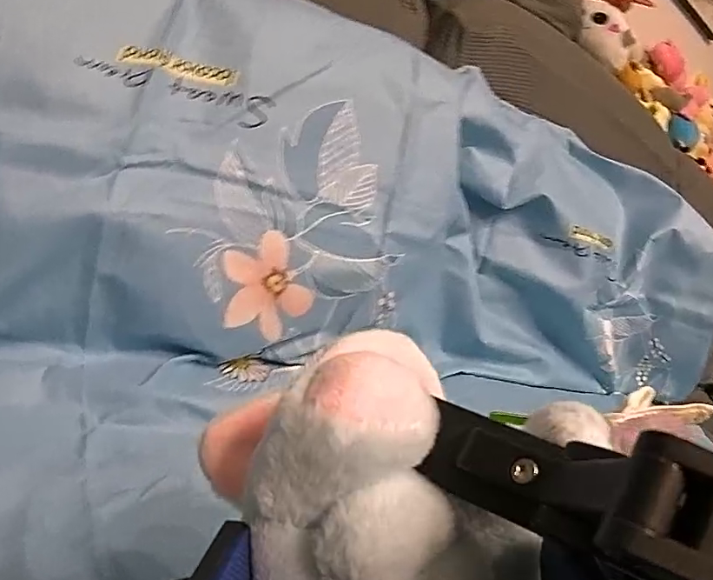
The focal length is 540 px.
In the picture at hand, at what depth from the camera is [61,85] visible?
35.3 centimetres

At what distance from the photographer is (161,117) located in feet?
1.30

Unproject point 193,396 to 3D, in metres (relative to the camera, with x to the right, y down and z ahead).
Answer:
(-0.130, 0.080, 0.403)

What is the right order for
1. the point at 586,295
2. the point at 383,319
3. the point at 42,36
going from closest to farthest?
the point at 42,36 < the point at 383,319 < the point at 586,295

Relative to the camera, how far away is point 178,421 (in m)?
0.38

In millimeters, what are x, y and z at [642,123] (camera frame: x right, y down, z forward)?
(567, -370, 953)

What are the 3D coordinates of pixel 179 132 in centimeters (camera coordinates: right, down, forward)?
(-14.3, -13.2, 40.6)

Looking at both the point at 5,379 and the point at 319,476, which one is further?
the point at 5,379

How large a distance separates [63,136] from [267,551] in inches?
14.73

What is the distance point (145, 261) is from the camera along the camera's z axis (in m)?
0.40

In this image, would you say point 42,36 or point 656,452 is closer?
point 656,452

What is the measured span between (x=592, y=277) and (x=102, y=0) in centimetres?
64.5

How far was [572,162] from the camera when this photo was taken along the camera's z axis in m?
0.75

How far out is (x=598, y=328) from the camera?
71.1 cm

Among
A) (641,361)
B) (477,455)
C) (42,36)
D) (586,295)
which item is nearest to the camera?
(477,455)

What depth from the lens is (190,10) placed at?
1.358 ft

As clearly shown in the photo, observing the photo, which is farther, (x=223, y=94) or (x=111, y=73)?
(x=223, y=94)

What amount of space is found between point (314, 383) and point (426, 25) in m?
0.70

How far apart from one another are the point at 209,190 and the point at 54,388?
19.7 centimetres

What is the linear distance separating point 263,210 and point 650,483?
409 millimetres

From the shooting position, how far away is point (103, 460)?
0.32 m

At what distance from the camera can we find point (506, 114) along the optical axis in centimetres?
70.5

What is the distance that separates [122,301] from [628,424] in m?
0.41
